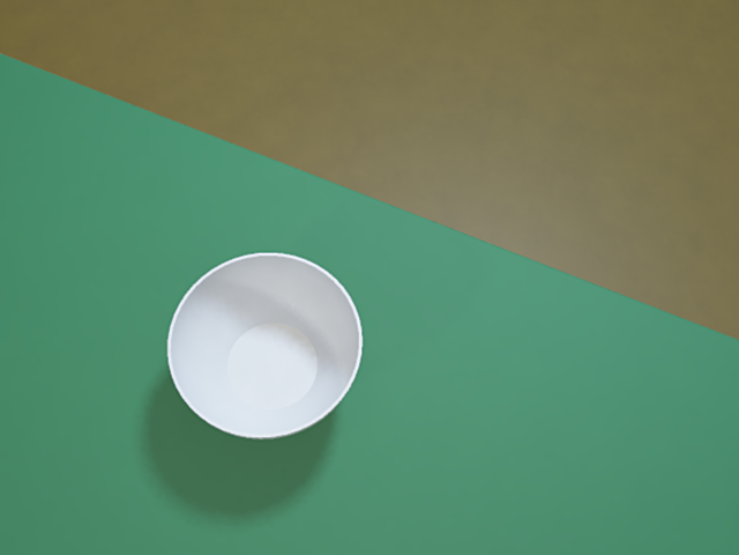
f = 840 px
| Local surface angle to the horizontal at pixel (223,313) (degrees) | 53 deg |
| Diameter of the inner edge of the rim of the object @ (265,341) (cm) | 13.5cm |
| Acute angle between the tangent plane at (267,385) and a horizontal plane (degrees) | 0 deg |
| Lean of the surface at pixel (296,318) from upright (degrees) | 45 deg |
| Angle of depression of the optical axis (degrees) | 67 deg |
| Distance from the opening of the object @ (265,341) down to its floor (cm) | 5.9cm |
